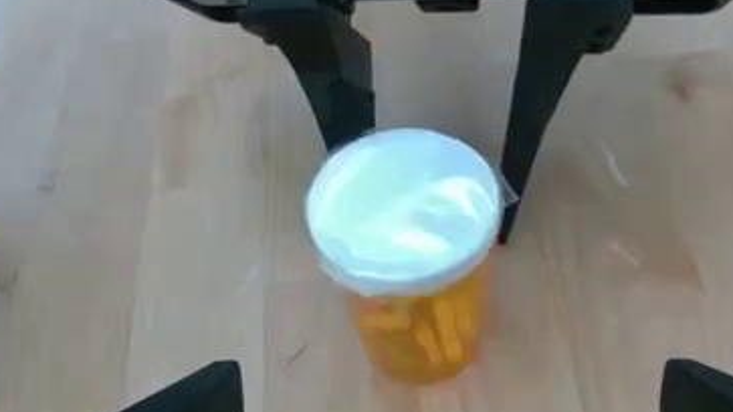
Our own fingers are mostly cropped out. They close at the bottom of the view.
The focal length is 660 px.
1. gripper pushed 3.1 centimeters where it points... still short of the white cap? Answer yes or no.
yes
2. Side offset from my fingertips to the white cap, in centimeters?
From here, 1 centimeter left.
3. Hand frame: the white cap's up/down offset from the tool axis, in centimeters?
Should be 2 centimeters up.
